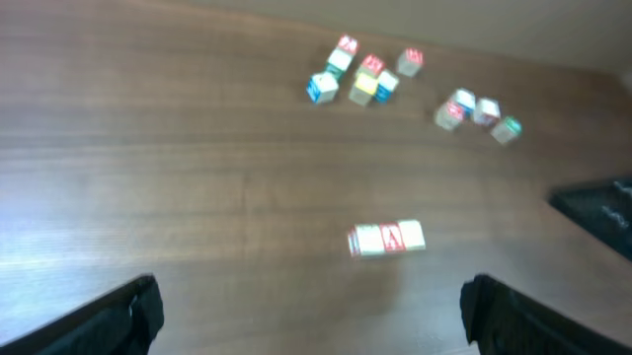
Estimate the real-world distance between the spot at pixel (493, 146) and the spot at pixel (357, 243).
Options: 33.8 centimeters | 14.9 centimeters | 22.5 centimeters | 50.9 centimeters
33.8 centimeters
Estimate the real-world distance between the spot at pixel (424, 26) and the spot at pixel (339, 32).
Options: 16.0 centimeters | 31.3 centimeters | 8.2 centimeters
16.0 centimeters
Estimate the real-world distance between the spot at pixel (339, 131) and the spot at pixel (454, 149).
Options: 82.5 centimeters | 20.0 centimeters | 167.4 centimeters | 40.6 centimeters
20.0 centimeters
